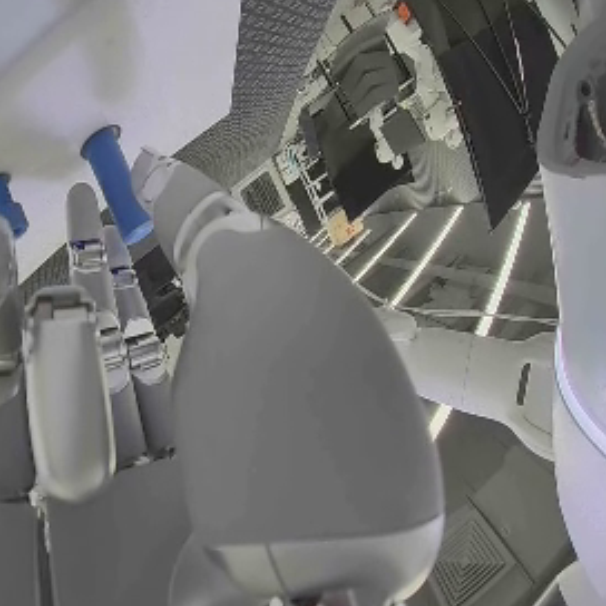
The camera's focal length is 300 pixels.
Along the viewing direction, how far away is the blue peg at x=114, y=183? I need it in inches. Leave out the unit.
4.0

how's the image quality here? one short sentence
The image is somewhat soft and grainy, with the white surface at the upper left looking washed out.

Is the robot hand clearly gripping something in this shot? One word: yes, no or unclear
Unclear

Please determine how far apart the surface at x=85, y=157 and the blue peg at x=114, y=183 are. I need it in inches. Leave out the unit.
0.9

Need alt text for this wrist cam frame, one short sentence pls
A grey and white robot hand near a white surface with blue cylindrical parts, with a workspace in the background.

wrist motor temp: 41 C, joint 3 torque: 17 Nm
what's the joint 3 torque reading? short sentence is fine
Joint 3 torque reads 17 Nm.

